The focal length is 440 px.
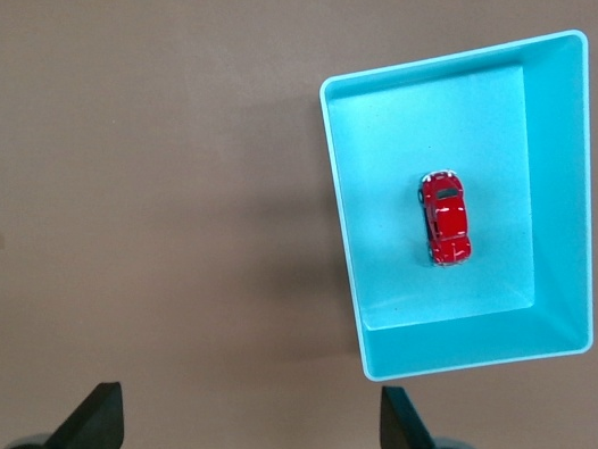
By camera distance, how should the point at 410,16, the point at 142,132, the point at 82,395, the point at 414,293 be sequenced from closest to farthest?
the point at 410,16 < the point at 142,132 < the point at 414,293 < the point at 82,395

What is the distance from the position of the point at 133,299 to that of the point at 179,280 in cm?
6.9

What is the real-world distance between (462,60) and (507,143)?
13.9 centimetres

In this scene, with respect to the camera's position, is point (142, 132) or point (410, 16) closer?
point (410, 16)

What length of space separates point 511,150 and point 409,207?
0.431 ft

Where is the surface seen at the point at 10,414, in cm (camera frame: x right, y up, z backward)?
(-41.9, -27.6, -61.3)

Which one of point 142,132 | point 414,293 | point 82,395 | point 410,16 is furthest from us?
point 82,395

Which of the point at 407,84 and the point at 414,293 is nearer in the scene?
the point at 407,84

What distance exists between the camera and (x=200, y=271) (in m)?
0.559

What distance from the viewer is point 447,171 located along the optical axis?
521 millimetres

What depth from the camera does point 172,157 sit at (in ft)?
1.735

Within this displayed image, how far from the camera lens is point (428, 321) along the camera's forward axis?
1.855ft

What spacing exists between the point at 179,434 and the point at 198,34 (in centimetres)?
53.1

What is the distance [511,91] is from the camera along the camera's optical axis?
50.4cm

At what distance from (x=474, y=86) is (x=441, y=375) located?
36.4 centimetres

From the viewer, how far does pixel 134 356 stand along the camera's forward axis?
23.13 inches

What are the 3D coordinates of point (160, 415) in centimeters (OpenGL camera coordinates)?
(-19.6, -27.0, -60.6)

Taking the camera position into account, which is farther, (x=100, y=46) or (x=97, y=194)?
(x=97, y=194)

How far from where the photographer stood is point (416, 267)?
21.69 inches

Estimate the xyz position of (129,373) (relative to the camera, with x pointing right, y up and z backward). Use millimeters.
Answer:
(-235, -206, -593)

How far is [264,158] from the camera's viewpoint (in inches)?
20.73

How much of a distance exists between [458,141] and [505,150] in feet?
0.181

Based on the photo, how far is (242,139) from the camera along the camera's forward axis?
52.2 cm
